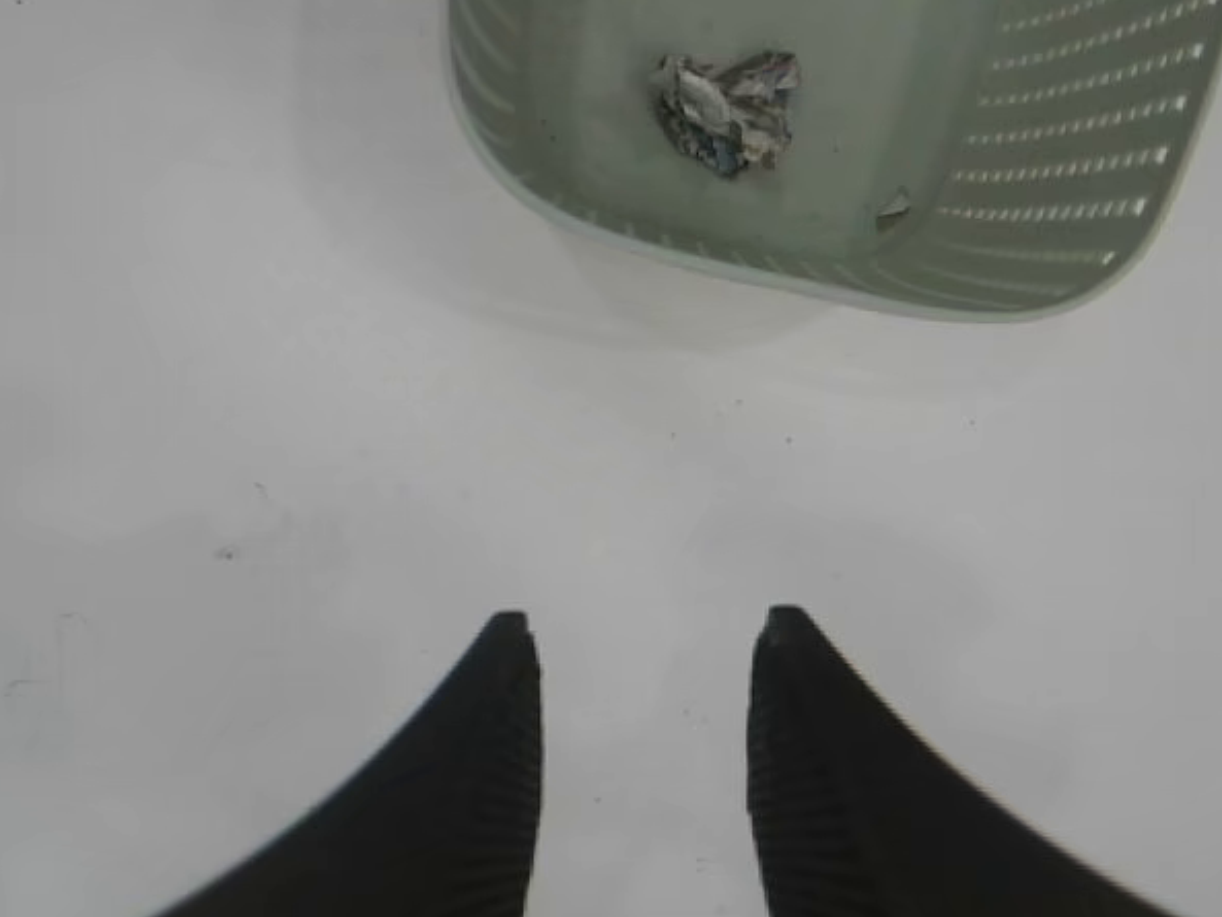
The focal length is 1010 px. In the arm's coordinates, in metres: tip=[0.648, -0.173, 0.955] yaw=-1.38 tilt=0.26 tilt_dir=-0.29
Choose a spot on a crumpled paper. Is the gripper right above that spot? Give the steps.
Crumpled paper: pixel (720, 99)
Spot straight below the gripper: (557, 404)
Offset right in the image ≈ 0.039 m
Offset up in the image ≈ 0.078 m
Image right, in the arm's axes = (cos(yaw), sin(yaw)) = (cos(-1.38), sin(-1.38)) = (0.190, -0.982)
Image up, in the arm's axes = (-sin(yaw), cos(yaw)) = (0.982, 0.190)
Move = offset right · image right + offset up · image up = 0.039 · (0.190, -0.982) + 0.078 · (0.982, 0.190) = (0.084, -0.023) m
Goal = tip + move = (0.648, -0.173) + (0.084, -0.023) = (0.732, -0.196) m
Length of the move = √(0.084² + (-0.023)²) = 0.087 m
Lined up (within 0.02 m)? 0.087 ≥ 0.02, so no
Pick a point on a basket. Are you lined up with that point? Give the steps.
Basket: pixel (1062, 200)
Spot straight below the gripper: (557, 404)
Offset right in the image ≈ 0.114 m
Offset up in the image ≈ 0.053 m
Image right, in the arm's axes = (cos(yaw), sin(yaw)) = (cos(-1.38), sin(-1.38)) = (0.190, -0.982)
Image up, in the arm's axes = (-sin(yaw), cos(yaw)) = (0.982, 0.190)
Move = offset right · image right + offset up · image up = 0.114 · (0.190, -0.982) + 0.053 · (0.982, 0.190) = (0.074, -0.102) m
Goal = tip + move = (0.648, -0.173) + (0.074, -0.102) = (0.722, -0.275) m
Length of the move = √(0.074² + (-0.102)²) = 0.126 m
Lined up (within 0.02 m)? 0.126 ≥ 0.02, so no
